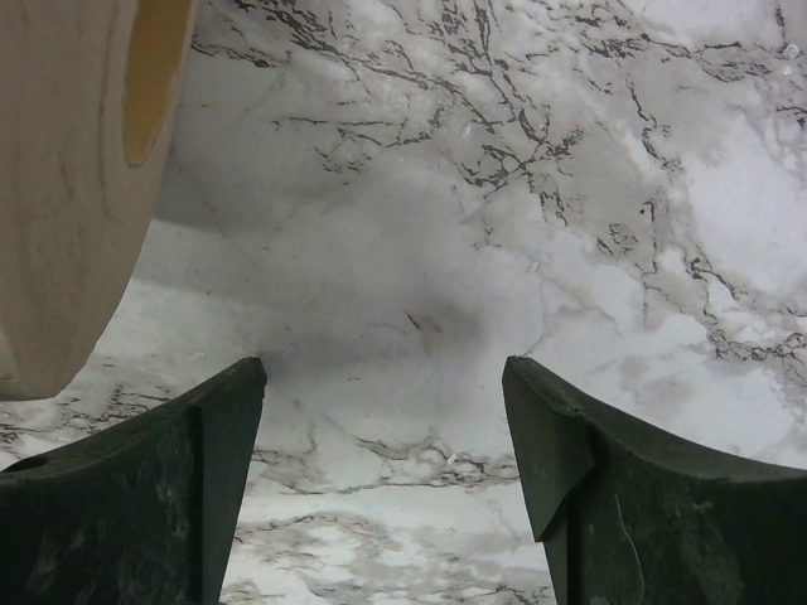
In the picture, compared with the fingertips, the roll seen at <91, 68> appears higher.
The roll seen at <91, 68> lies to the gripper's left.
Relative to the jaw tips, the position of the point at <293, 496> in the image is lower.
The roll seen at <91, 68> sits 4.9 cm from the camera.
